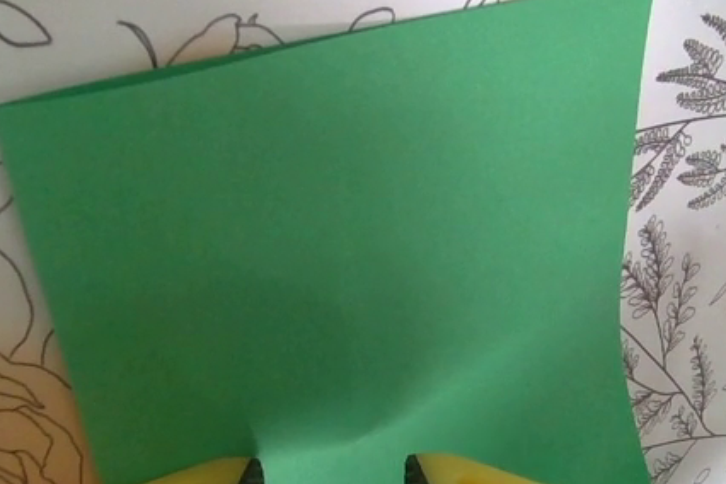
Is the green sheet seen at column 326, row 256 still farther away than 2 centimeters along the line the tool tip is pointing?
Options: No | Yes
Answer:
No
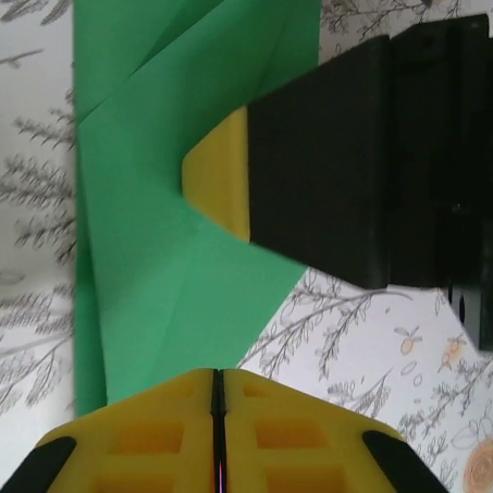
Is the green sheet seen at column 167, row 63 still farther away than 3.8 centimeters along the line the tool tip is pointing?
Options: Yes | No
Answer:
Yes
